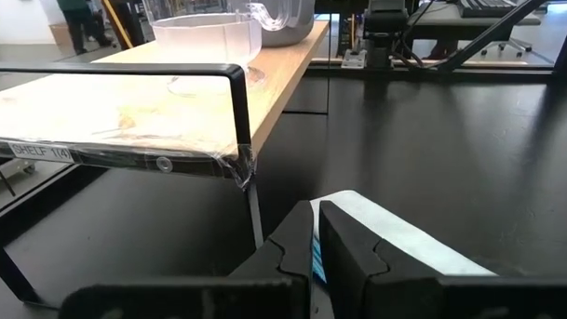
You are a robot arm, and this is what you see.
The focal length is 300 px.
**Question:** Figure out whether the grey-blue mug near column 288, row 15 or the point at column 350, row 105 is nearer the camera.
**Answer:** the grey-blue mug near column 288, row 15

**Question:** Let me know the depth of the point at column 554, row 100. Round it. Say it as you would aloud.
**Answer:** fifty-one centimetres

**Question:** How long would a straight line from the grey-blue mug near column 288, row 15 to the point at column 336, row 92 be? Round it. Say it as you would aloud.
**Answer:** thirty-four centimetres

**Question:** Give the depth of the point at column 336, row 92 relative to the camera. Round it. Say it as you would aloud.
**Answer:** sixty centimetres

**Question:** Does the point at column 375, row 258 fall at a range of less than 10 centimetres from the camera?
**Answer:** yes

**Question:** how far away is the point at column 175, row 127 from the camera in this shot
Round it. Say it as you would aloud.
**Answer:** fifteen centimetres

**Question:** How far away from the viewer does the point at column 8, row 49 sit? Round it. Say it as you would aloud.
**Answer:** three hundred ninety centimetres

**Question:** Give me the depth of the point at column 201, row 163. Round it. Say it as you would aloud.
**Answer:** thirteen centimetres

